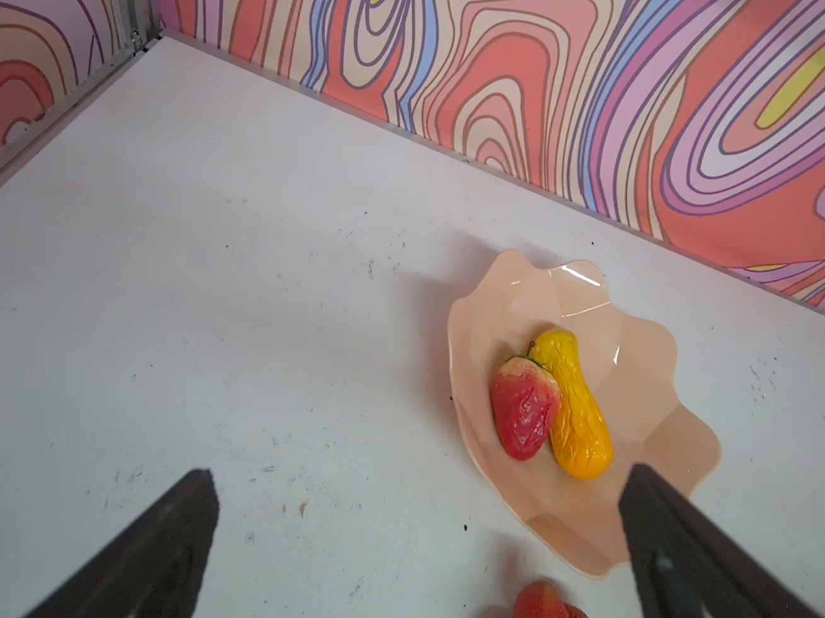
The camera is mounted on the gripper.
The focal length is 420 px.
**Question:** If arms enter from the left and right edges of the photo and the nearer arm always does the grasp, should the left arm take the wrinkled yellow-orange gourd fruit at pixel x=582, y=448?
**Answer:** no

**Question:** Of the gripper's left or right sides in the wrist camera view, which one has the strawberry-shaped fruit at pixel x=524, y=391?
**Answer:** right

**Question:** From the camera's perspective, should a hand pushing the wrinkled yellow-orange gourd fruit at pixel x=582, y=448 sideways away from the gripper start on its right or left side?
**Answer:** left

